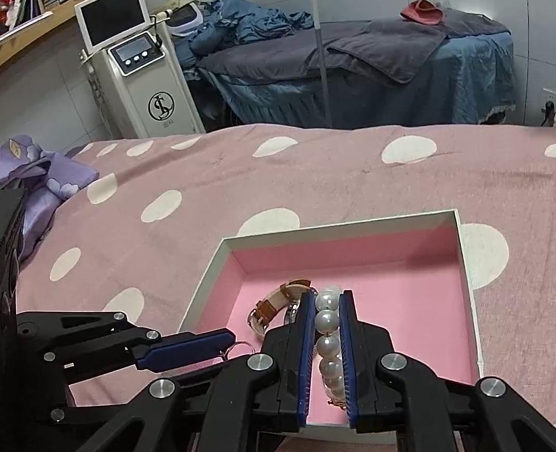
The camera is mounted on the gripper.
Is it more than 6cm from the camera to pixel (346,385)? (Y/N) Y
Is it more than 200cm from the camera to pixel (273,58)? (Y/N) N
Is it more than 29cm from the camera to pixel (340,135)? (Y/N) Y
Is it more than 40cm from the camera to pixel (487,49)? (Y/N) Y
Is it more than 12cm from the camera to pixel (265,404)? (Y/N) N
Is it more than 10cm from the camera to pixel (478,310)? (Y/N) Y
